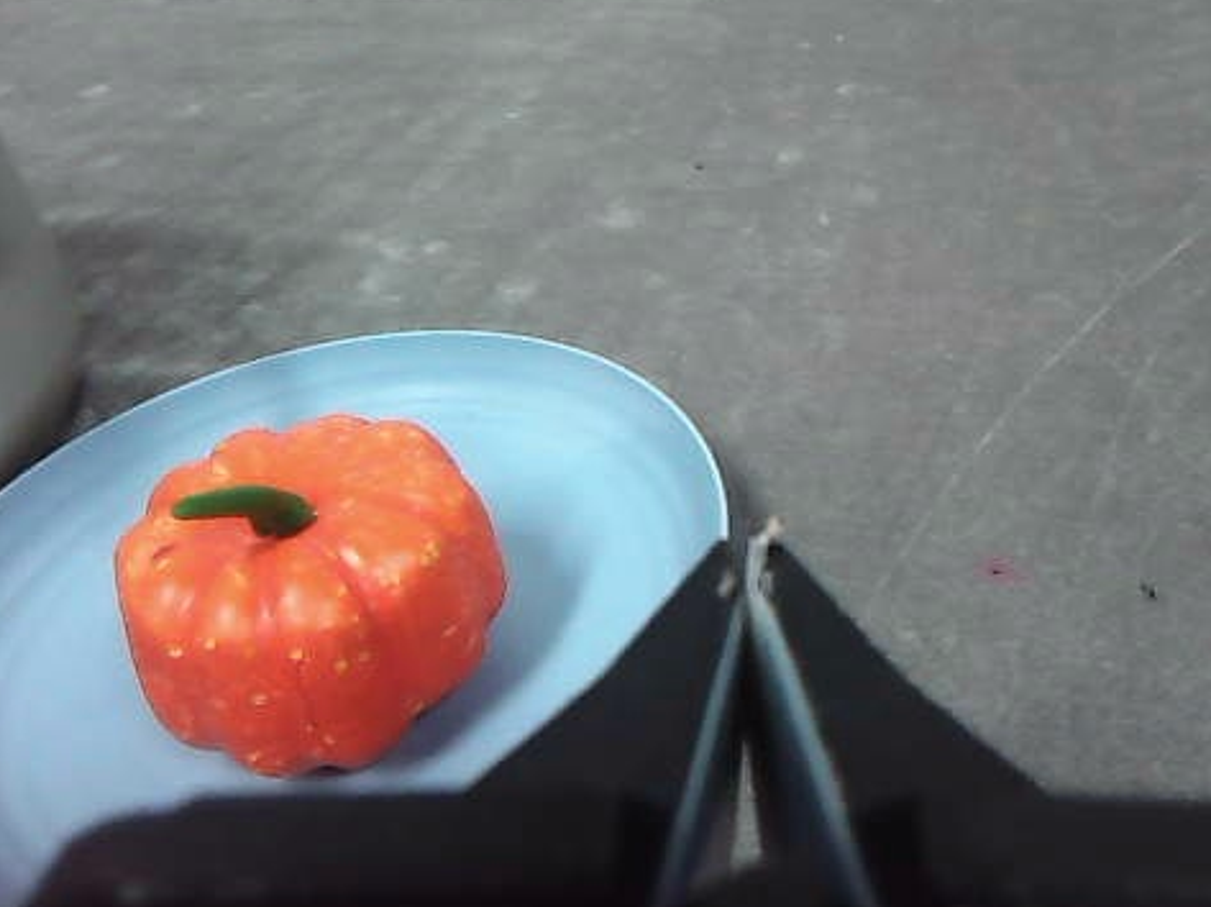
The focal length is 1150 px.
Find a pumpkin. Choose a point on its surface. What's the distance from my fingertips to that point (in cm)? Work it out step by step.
Where the fingertips would meet: pixel (746, 570), depth ≈ 13.4 cm
Pumpkin: pixel (308, 593), depth ≈ 23.1 cm
Forward = object depth - fingertip depth = 23.1 - 13.4 = 9.7 cm
Right of the fingertips ≈ -8.7 cm
Down from the fingertips ≈ 2.3 cm
Distance = √(forward² + right² + down²) = √(9.7² + (-8.7)² + 2.3²) = 13.2 cm
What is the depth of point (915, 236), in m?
0.445
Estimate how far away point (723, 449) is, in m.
0.345
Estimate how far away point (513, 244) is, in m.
0.463
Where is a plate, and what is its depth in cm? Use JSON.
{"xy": [597, 457], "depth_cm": 33.5}
